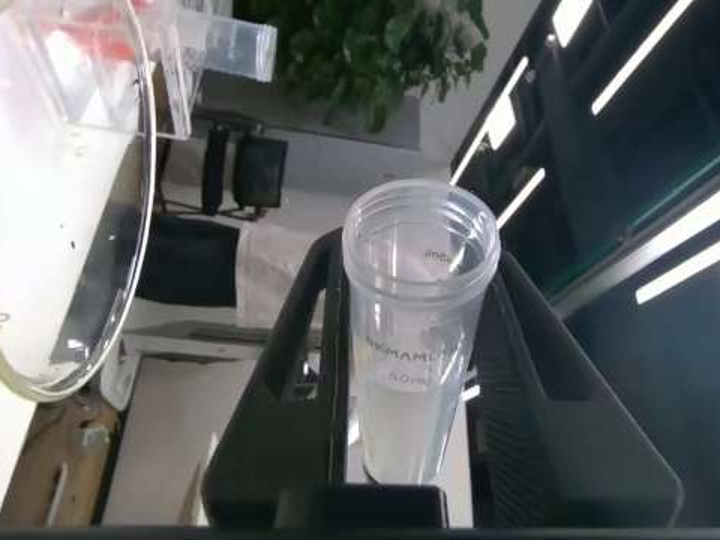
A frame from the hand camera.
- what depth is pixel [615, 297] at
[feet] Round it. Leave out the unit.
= 12
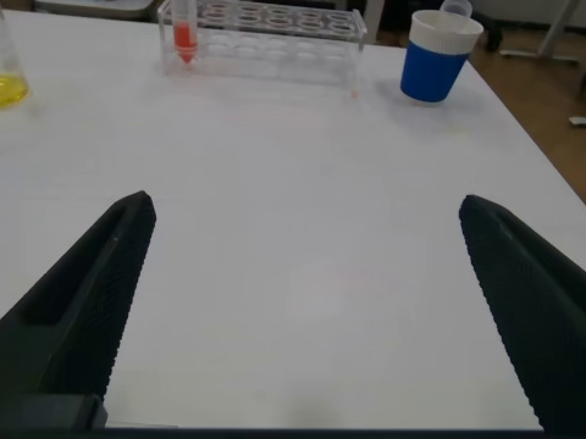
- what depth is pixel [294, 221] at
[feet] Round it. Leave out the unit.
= 1
